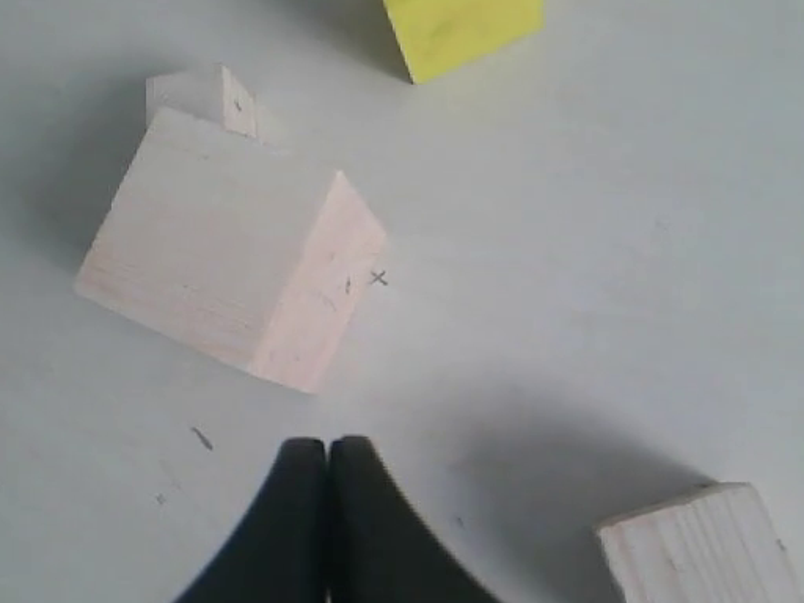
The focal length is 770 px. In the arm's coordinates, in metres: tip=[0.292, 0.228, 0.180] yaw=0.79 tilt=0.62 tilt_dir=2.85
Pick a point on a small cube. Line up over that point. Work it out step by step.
Small cube: pixel (237, 247)
Going straight down, the gripper lands at: (474, 455)
Gap right in the picture ≈ -0.072 m
Gap up in the picture ≈ 0.072 m
Picture right, in the arm's axes = (cos(yaw), sin(yaw)) = (cos(0.79), sin(0.79)) = (0.704, 0.710)
Picture up, in the arm's axes = (-sin(yaw), cos(yaw)) = (-0.710, 0.704)
Move = gap right × picture right + gap up × picture up = -0.072 × (0.704, 0.710) + 0.072 × (-0.710, 0.704) = (-0.102, 0.000) m
New position = tip + move = (0.292, 0.228) + (-0.102, 0.000) = (0.190, 0.228) m
Length of the move = √((-0.102)² + 0.000²) = 0.102 m
Already lined up (within 0.02 m)? 0.102 ≥ 0.02, so no
